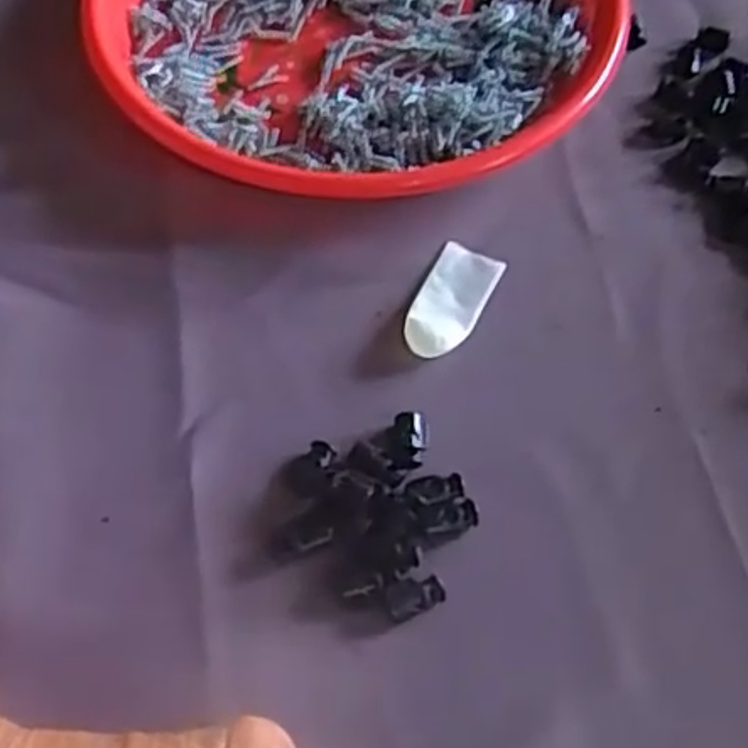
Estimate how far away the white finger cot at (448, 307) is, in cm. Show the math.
Endpoints: (476, 252), (419, 358)
True span ≈ 4.8 cm
Apparent span = √((476 - 419)² + (358 - 252)²) = 120 px
Focal length ≈ 1000 px
Depth = focal length · true span / apparent span = 1000 · 4.8 / 120 = 40.0 cm
